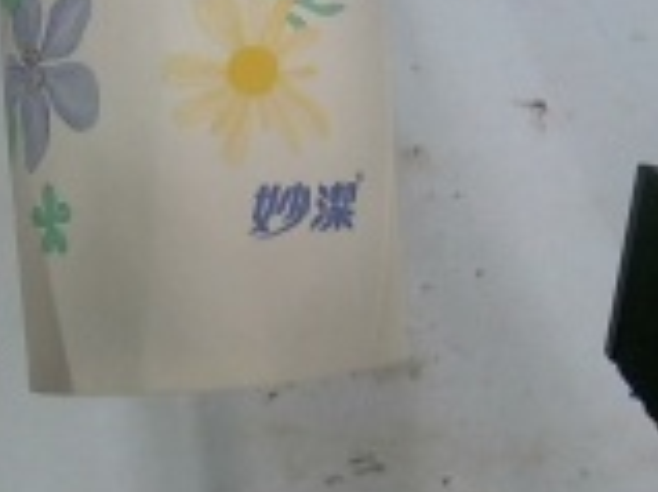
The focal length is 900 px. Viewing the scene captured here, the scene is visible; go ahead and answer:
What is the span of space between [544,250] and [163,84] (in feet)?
0.678

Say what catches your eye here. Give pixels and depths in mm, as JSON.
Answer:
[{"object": "cup", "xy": [200, 88], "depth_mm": 94}]

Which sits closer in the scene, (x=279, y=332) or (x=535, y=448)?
(x=279, y=332)

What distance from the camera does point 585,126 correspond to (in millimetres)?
315

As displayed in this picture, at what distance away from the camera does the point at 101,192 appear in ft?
0.312

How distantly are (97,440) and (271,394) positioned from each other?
0.155ft

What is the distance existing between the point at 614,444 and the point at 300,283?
0.178 metres

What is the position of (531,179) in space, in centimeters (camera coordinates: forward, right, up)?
(29.8, 6.4, 2.1)

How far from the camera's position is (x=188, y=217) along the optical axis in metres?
0.094

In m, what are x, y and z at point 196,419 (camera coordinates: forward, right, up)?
(0.233, -0.035, -0.046)

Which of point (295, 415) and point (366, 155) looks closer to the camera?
point (366, 155)

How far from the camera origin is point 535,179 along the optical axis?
298 millimetres

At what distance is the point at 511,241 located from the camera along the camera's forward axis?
282 mm

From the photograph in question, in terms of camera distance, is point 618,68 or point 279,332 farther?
point 618,68

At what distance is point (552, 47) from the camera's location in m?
0.334

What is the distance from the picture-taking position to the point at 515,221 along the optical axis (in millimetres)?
287

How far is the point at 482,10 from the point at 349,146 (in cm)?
25.7

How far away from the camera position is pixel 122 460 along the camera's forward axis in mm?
223
